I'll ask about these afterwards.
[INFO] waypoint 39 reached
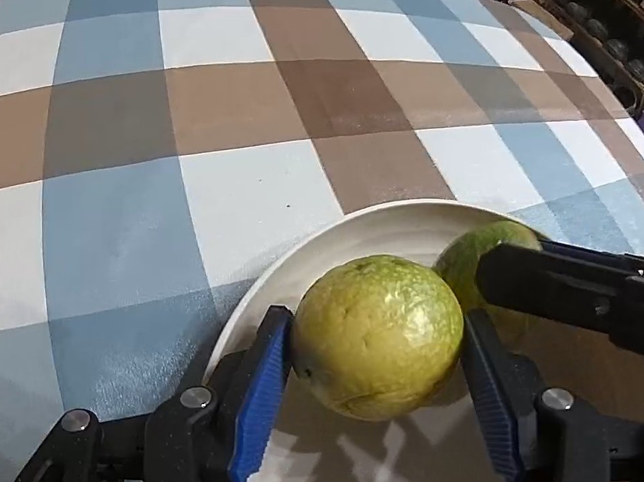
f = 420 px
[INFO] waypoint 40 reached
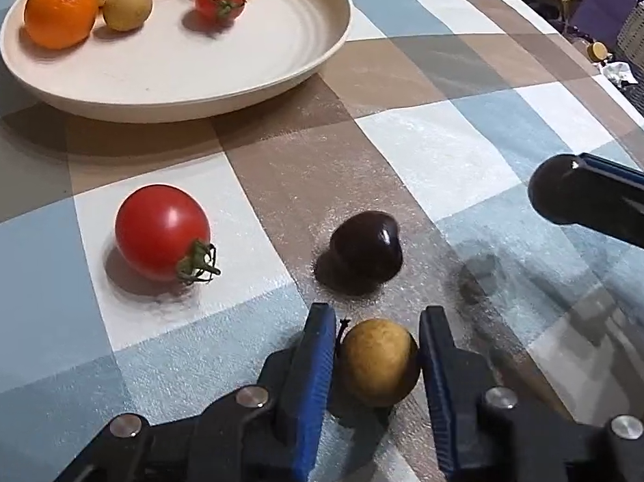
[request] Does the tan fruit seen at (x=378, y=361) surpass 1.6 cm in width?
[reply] Yes
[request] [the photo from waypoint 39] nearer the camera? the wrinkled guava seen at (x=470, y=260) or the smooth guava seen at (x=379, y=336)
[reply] The smooth guava
